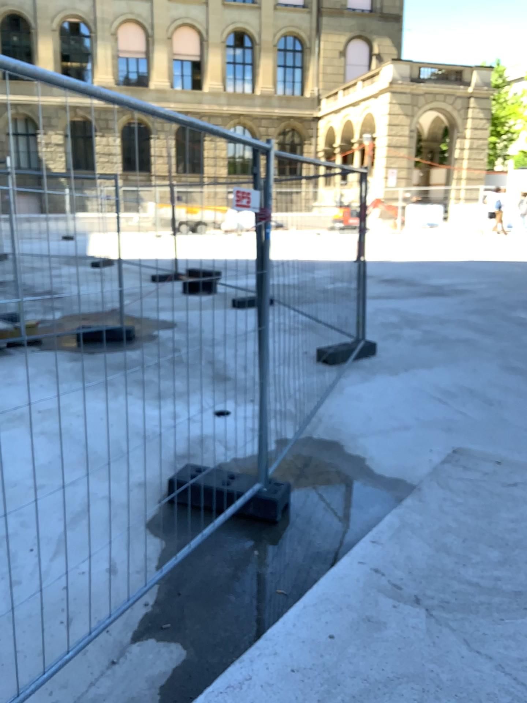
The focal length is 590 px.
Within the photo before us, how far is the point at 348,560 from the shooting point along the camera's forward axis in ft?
8.67

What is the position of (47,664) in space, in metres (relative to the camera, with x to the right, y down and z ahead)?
(-0.82, 1.19, 2.23)

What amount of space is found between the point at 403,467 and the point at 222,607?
1.74 m

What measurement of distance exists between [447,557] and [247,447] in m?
1.70

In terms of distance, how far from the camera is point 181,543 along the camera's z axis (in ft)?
9.96

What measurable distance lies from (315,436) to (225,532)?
1.47m

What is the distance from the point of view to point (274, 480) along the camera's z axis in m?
3.56

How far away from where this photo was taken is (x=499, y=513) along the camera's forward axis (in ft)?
10.3

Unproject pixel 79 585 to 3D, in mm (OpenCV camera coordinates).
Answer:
(-813, 1035, 2600)

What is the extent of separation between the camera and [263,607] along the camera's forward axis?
2.54 metres

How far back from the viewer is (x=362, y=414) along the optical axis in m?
4.75

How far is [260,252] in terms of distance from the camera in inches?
117

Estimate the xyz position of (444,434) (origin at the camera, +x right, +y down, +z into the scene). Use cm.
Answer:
(132, 62, 434)

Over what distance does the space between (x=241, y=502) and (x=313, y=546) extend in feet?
1.54

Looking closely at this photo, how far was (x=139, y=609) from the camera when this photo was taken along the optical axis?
8.30ft

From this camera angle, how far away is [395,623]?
87.8 inches
